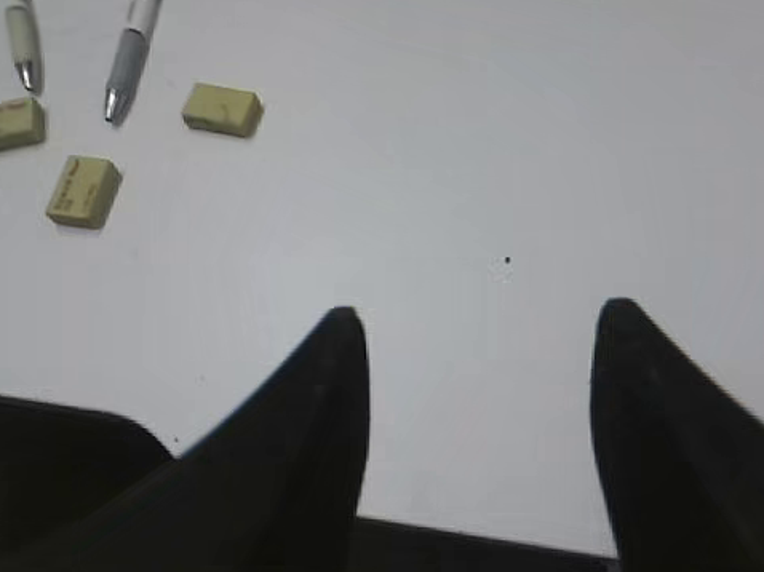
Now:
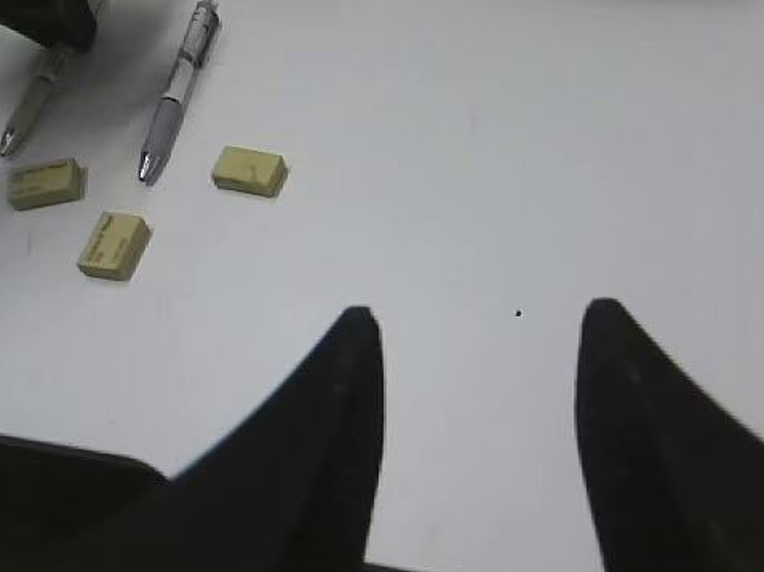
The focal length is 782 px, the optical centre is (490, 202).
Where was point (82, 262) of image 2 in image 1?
[50, 211]
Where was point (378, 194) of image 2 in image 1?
[358, 133]
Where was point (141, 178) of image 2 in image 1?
[107, 118]
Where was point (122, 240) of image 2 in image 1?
[91, 186]
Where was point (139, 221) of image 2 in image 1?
[108, 165]
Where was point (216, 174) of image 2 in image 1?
[187, 114]
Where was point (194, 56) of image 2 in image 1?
out of view
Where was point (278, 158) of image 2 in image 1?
[252, 96]
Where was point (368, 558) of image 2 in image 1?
[361, 513]
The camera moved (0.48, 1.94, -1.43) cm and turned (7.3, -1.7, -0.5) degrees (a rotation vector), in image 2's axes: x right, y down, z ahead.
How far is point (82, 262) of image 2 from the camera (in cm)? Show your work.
Same point in image 1: (50, 211)
Lens distortion: small
Corrected for the turn = (50, 211) rotated by (-7.3, 1.7, 0.5) degrees = (76, 307)
Parallax in y = 307 - 262 = 45 px
Pixels from centre = 307 - 202 = 105 px
Depth = (focal length * move down - pixels from centre * move ahead) / parallax = (782 * 1.94 - 105 * (-1.43)) / 45 = (1517.08 - (-150.15)) / 45 = 1667.23 / 45 = 37.0 cm
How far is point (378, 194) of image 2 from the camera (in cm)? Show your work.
Same point in image 1: (358, 133)
Lens distortion: small
Corrected for the turn = (358, 133) rotated by (-7.3, 1.7, 0.5) degrees = (382, 232)
Parallax in y = 232 - 194 = 38 px
Pixels from centre = 232 - 202 = 30 px
Depth = (focal length * move down - pixels from centre * move ahead) / parallax = (782 * 1.94 - 30 * (-1.43)) / 38 = (1517.08 - (-42.9)) / 38 = 1559.98 / 38 = 41.1 cm
